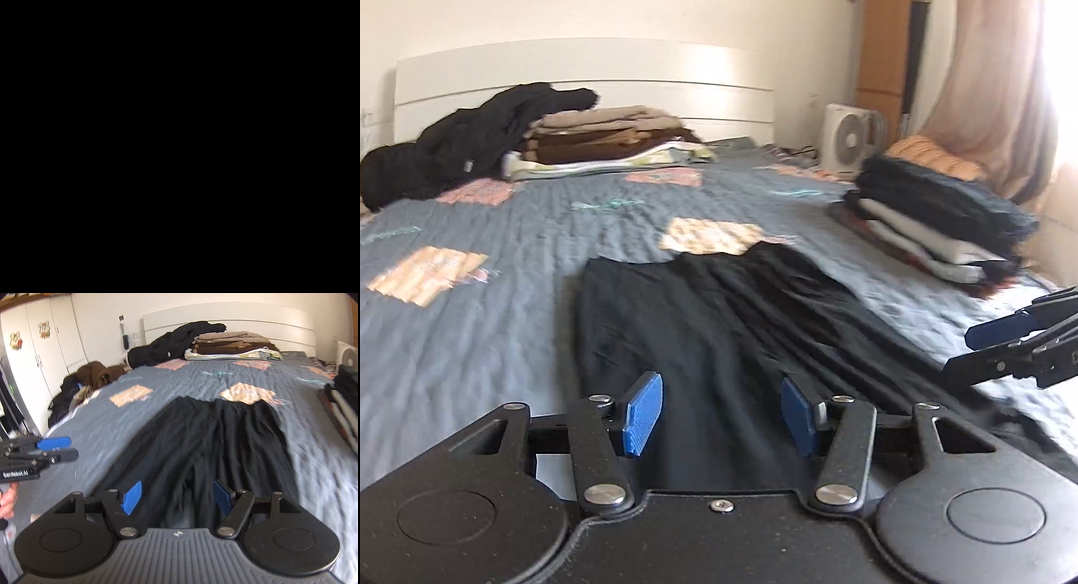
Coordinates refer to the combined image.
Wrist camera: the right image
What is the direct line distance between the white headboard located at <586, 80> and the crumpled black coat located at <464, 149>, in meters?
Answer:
It's about 0.633 m.
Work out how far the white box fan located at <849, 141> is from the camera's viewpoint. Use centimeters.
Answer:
Roughly 171.6 cm from the viewpoint.
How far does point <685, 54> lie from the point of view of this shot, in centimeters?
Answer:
145.6 cm, roughly.
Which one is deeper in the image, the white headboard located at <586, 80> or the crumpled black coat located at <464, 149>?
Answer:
It would be the white headboard.
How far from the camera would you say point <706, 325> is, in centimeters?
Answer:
That's 46.5 cm.
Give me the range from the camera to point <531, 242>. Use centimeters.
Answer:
Roughly 66.4 cm.
